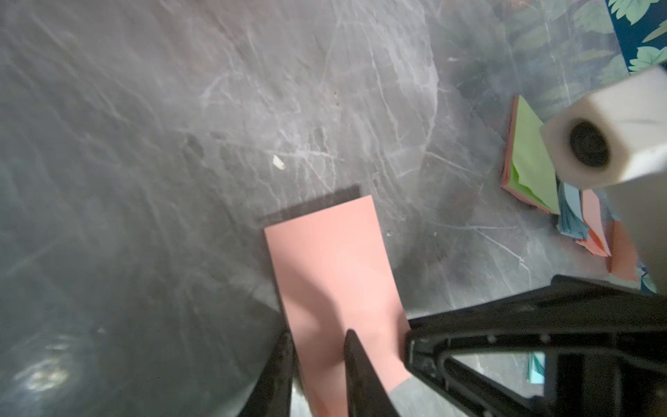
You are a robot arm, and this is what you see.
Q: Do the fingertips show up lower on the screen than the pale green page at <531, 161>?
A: Yes.
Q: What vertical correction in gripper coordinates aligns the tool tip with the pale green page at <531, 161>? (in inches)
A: Shift 1.3 in up.
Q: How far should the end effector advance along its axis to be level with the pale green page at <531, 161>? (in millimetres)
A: Still 131 mm.
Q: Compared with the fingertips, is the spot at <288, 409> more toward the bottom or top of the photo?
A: The spot at <288, 409> is nearer the bottom of the photo than the fingertips.
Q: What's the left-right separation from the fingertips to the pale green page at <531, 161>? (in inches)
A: That's 7.0 in right.
